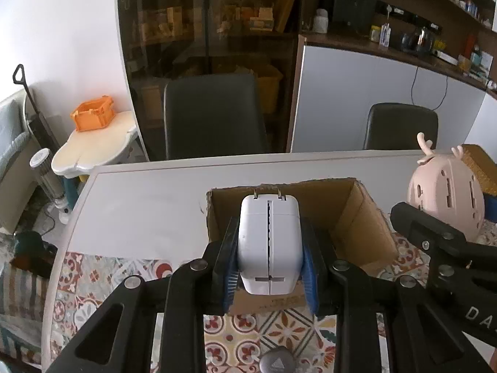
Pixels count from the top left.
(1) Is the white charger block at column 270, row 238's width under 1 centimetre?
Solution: no
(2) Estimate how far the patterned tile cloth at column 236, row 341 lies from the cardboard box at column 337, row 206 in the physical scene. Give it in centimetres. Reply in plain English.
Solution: Estimated: 28.1 centimetres.
